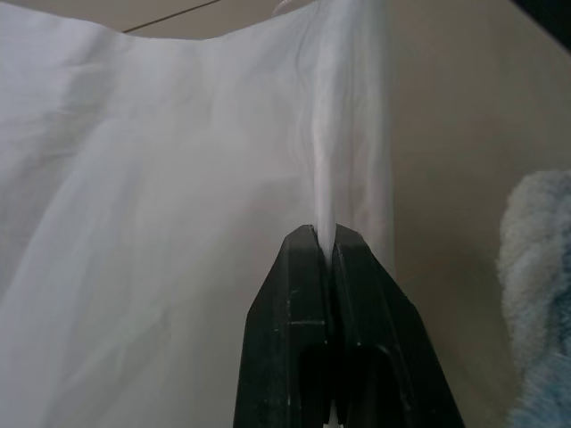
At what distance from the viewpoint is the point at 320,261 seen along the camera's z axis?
74mm

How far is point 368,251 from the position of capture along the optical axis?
74 millimetres

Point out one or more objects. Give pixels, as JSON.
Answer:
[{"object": "thin white drawstring bag", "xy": [169, 177]}]

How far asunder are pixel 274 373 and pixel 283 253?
0.085 ft

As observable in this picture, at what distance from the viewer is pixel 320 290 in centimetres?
6.6

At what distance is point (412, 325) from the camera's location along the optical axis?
61 mm

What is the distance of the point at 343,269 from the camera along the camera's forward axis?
0.07 meters

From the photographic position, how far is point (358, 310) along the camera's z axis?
0.202 ft

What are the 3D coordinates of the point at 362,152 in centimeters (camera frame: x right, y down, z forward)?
(2.3, -1.9, 10.6)

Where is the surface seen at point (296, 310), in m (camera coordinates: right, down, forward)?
(0.002, 0.017, 0.062)

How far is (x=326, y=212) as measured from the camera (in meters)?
0.08

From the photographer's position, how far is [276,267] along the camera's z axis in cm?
7.2
